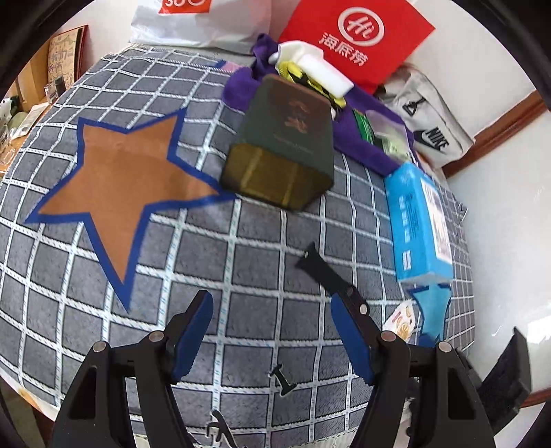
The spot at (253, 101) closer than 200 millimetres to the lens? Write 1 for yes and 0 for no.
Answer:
1
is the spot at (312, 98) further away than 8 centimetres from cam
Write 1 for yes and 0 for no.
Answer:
1
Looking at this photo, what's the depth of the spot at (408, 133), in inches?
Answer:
13.3
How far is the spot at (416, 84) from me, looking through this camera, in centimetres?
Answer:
28.8
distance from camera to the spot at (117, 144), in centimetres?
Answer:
14.3
